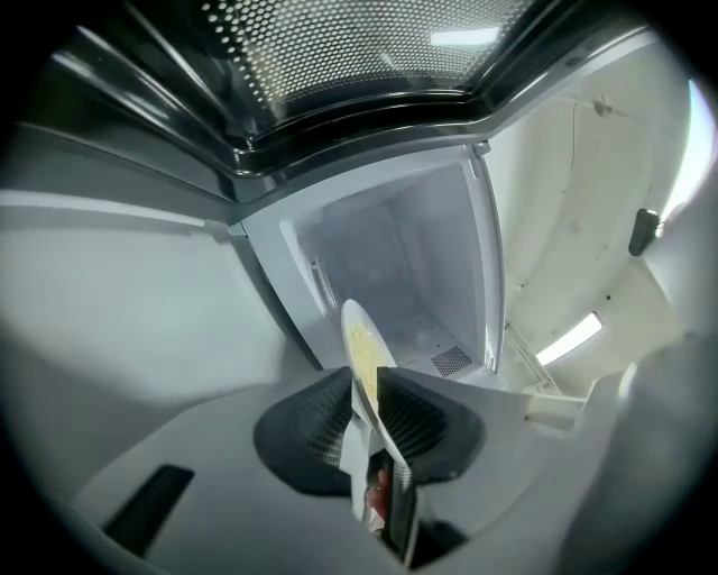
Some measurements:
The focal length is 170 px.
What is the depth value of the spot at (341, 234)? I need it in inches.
15 inches
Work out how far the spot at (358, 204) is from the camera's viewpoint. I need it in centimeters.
34 centimeters
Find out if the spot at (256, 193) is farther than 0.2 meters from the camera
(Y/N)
N
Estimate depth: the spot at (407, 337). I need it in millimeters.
343 millimeters
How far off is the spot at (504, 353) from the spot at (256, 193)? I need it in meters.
4.29 meters
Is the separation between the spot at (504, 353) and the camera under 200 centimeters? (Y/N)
N
